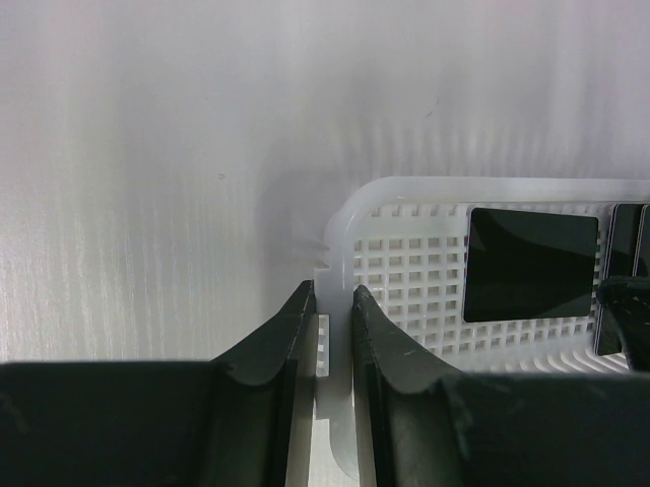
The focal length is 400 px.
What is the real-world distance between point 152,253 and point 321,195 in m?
0.066

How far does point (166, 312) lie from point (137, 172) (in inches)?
1.99

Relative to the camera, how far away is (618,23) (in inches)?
8.04

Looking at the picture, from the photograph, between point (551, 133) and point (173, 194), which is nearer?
point (173, 194)

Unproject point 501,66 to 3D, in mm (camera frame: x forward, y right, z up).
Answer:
(182, 79, 82)

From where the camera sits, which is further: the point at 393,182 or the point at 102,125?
the point at 393,182

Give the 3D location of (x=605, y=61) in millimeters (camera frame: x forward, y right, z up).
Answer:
(205, 144, 96)

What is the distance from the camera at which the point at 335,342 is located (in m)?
0.134

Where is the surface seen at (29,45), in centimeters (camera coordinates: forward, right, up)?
(12.1, -9.2, 6.1)

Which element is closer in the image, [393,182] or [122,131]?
[122,131]

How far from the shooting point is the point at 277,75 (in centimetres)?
14.8

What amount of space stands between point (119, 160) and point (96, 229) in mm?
24

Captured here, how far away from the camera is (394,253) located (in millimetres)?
166

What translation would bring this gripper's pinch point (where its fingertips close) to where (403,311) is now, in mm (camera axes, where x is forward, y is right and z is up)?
(23, 31, -10)

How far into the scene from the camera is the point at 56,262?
130mm

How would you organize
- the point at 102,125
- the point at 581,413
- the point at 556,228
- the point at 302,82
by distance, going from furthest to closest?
the point at 556,228, the point at 302,82, the point at 102,125, the point at 581,413

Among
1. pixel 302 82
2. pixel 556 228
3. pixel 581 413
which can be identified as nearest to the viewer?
pixel 581 413

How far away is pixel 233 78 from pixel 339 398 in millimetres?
119

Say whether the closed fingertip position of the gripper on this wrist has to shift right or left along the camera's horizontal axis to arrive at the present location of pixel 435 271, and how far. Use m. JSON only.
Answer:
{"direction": "right", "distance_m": 0.045}

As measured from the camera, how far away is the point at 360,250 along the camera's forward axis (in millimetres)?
160

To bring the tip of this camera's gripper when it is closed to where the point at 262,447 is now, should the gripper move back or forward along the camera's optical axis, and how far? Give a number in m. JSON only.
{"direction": "back", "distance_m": 0.093}

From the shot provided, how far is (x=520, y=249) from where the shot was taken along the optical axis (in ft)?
0.612

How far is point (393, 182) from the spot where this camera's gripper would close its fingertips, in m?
0.052

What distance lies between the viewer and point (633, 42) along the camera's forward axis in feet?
0.688

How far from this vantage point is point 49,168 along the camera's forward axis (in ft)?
0.414

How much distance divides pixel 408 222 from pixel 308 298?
62mm

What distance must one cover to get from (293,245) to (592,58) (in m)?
0.183
